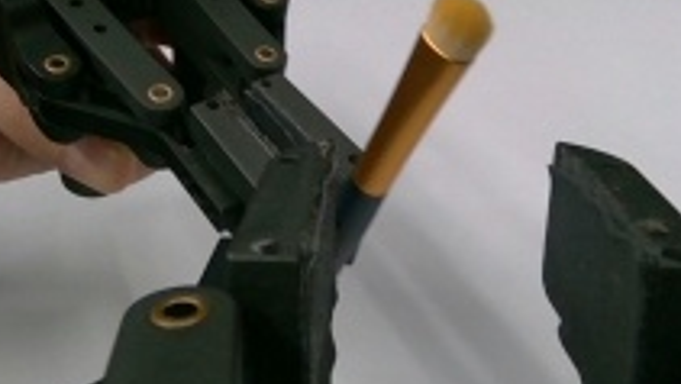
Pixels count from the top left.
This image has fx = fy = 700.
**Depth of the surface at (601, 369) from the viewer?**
8.2 centimeters.

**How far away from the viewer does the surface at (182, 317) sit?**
7.1 centimeters.

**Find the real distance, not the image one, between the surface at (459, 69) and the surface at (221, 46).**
8.6 centimeters.

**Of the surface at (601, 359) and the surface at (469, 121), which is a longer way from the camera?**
The surface at (469, 121).

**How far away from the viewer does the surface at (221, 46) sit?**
16.9 centimeters.

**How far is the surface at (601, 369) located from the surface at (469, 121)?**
30.3 centimeters.

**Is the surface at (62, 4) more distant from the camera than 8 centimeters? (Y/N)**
Y.

